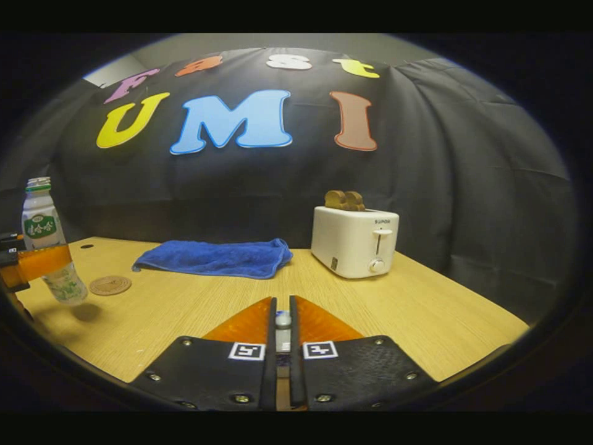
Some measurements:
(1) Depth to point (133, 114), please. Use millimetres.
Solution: 482
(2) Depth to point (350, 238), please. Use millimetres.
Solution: 369
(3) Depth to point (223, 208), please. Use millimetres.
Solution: 569
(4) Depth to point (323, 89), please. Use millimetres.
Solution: 556
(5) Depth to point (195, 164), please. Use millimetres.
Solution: 536
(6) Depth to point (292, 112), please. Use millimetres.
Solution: 549
